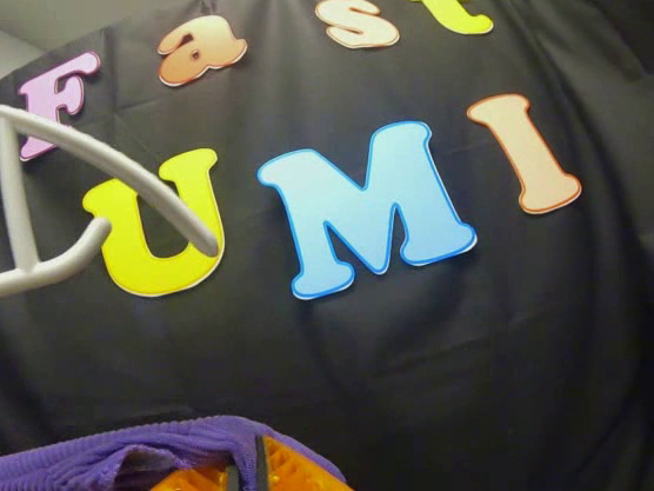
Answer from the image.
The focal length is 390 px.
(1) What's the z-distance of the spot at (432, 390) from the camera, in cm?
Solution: Roughly 59.7 centimeters from the viewpoint.
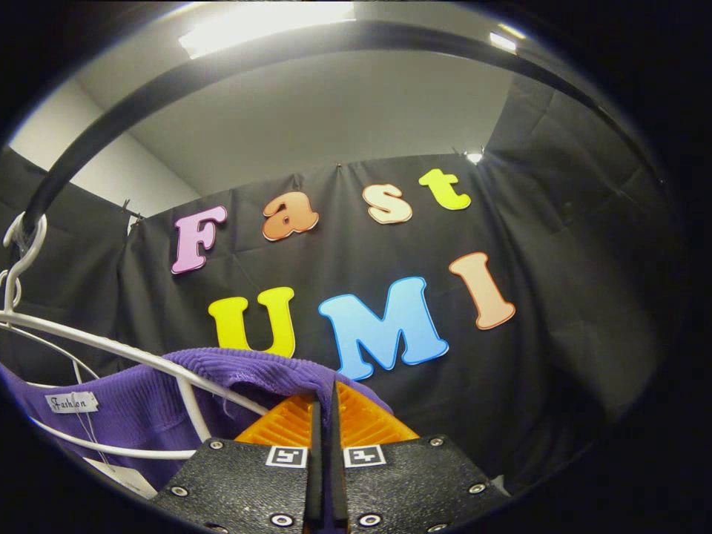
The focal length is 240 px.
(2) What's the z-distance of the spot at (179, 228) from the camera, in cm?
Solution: Roughly 84.0 centimeters from the viewpoint.
